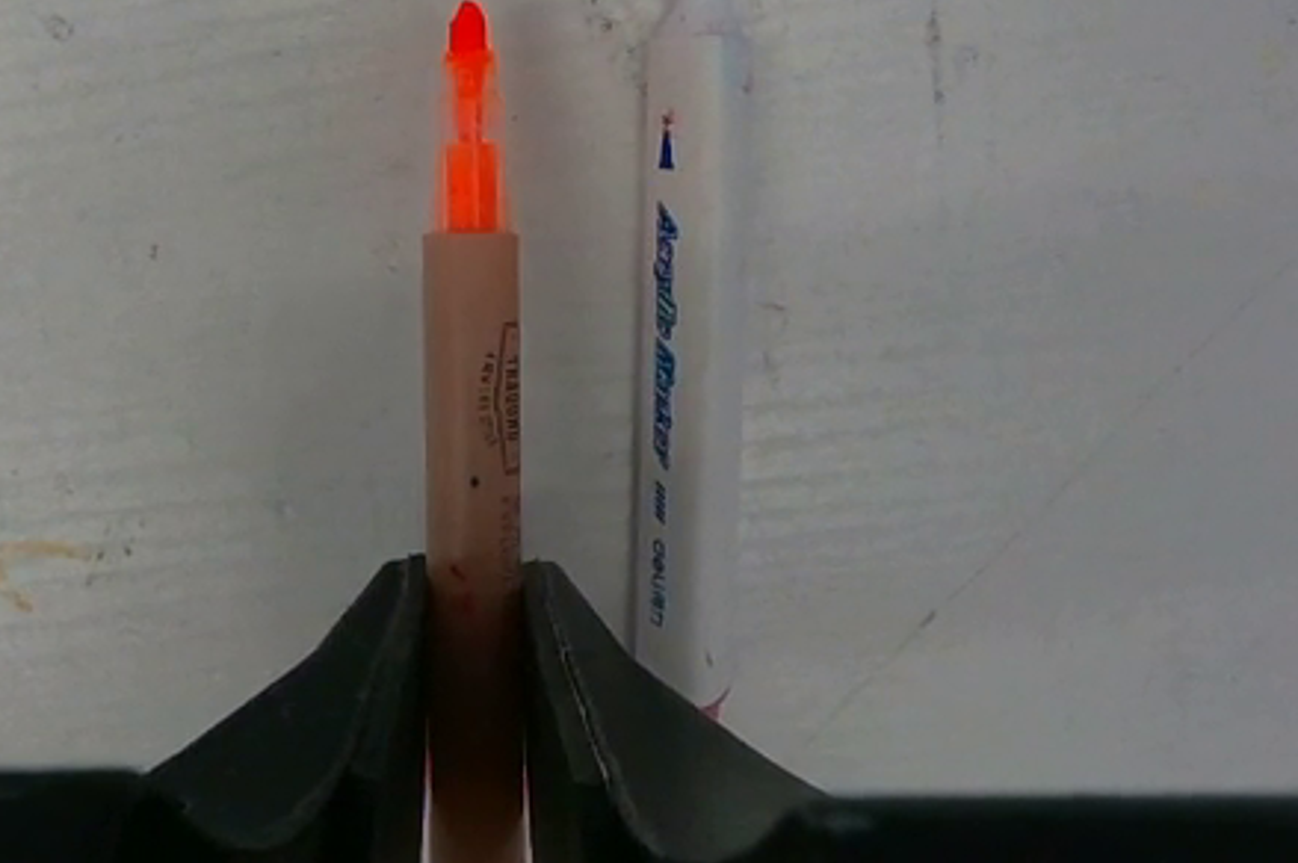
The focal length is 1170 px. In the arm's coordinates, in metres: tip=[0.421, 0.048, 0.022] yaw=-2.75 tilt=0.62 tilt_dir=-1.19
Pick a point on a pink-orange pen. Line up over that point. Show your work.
Pink-orange pen: at (474, 379)
Where the gripper would land: (470, 533)
Error right in the image: about 0.000 m
Error up in the image: about 0.024 m
Image right, in the arm's axes = (cos(yaw), sin(yaw)) = (cos(-2.75), sin(-2.75)) = (-0.924, -0.382)
Image up, in the arm's axes = (-sin(yaw), cos(yaw)) = (0.382, -0.924)
Move = error right * image right + error up * image up = 0.000 * (-0.924, -0.382) + 0.024 * (0.382, -0.924) = (0.009, -0.022) m
Target = tip + move = (0.421, 0.048) + (0.009, -0.022) = (0.430, 0.026) m
Distance to move = sqrt(0.009^2 + (-0.022)^2) = 0.024 m
Lined up before the move (within 0.02 m)? 0.024 >= 0.02, so no
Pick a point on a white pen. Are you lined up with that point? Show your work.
White pen: at (693, 288)
Where the gripper would land: (470, 533)
Error right in the image: about 0.027 m
Error up in the image: about 0.032 m
Image right, in the arm's axes = (cos(yaw), sin(yaw)) = (cos(-2.75), sin(-2.75)) = (-0.924, -0.382)
Image up, in the arm's axes = (-sin(yaw), cos(yaw)) = (0.382, -0.924)
Move = error right * image right + error up * image up = 0.027 * (-0.924, -0.382) + 0.032 * (0.382, -0.924) = (-0.013, -0.040) m
Target = tip + move = (0.421, 0.048) + (-0.013, -0.040) = (0.408, 0.008) m
Distance to move = sqrt((-0.013)^2 + (-0.040)^2) = 0.042 m
Lined up (within 0.02 m)? 0.042 >= 0.02, so no
